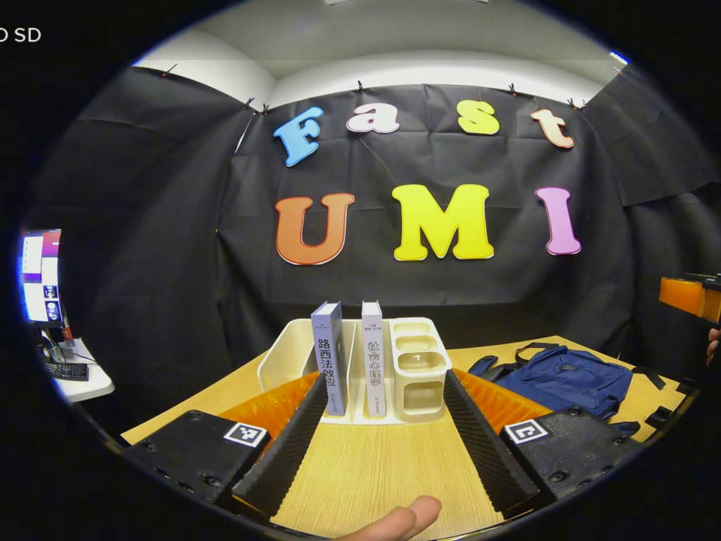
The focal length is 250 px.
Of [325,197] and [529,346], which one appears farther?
[325,197]

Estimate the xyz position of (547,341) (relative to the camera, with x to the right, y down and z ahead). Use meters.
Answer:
(0.641, 0.284, 0.603)

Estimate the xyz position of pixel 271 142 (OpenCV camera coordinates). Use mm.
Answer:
(-425, -656, 884)

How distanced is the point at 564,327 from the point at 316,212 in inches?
41.10

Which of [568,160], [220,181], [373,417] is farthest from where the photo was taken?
[220,181]

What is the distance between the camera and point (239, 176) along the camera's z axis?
872 millimetres

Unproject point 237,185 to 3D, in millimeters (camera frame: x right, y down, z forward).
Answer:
(-540, -408, 869)

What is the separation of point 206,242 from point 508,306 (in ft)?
3.770

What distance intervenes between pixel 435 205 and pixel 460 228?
0.411 feet

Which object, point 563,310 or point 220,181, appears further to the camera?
point 220,181

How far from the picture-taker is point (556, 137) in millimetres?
560

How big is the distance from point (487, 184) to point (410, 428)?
2.757 feet

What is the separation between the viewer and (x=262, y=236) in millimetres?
857

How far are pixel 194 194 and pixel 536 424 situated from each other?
3.506 feet

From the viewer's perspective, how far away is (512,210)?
66.7 cm

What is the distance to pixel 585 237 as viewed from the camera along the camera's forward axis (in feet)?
1.794

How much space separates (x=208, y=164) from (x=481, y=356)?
1.307 metres

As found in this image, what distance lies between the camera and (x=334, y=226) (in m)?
0.821

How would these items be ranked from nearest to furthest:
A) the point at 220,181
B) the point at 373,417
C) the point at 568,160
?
the point at 373,417 < the point at 568,160 < the point at 220,181

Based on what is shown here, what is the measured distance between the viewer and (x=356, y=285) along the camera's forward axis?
0.792 m

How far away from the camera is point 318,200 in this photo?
2.752 ft

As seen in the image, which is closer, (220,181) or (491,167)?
(491,167)

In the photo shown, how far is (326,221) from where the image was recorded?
830 mm
